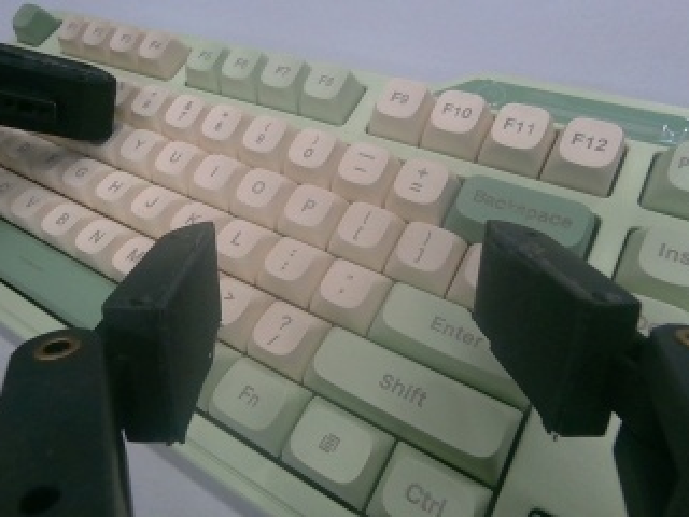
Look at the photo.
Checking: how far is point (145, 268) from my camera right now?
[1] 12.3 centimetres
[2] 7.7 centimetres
[2]
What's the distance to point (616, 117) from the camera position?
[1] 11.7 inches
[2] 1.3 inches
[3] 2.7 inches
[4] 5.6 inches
[4]
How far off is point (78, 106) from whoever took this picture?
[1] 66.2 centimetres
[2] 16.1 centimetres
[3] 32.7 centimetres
[2]
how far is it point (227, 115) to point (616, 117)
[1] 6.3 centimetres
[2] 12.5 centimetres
[2]
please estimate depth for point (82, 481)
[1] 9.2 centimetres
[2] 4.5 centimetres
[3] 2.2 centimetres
[2]
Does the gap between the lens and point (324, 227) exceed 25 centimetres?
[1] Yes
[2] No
[2]
